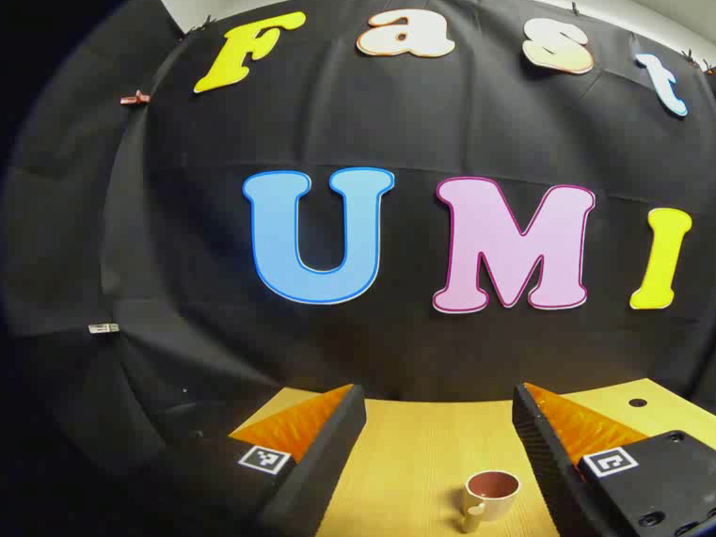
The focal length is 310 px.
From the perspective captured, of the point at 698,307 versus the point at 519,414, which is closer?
the point at 519,414

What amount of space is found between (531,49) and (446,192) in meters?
0.470

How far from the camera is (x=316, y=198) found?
605mm

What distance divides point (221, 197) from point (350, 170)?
0.321 metres

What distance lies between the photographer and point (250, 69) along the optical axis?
0.587 meters

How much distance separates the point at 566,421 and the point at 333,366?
25.95 inches

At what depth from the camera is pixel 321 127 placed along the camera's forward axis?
57.6cm

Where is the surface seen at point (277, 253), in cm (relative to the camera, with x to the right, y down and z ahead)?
(-17.7, -3.5, 63.7)

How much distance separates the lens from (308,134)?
58.4cm

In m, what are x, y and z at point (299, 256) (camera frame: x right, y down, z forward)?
(-0.124, -0.028, 0.629)

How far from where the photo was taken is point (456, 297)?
57.9 cm

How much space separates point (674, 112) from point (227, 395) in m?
1.520

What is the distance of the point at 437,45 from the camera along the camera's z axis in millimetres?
486

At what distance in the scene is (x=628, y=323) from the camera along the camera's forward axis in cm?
49.5

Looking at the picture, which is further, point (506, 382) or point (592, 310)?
point (506, 382)

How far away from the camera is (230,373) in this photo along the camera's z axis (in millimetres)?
728
